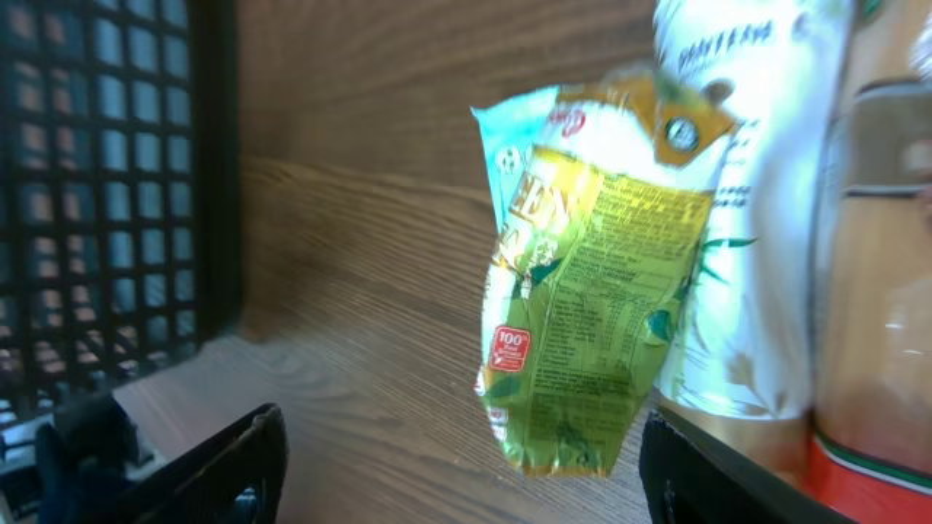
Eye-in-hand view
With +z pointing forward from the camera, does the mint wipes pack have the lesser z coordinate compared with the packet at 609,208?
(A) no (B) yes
(A) no
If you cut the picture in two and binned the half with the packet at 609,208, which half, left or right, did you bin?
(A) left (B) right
(B) right
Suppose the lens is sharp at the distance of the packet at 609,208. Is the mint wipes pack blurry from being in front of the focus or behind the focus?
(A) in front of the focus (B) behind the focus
(B) behind the focus
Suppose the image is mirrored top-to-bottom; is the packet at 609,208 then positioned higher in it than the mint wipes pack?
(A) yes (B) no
(A) yes
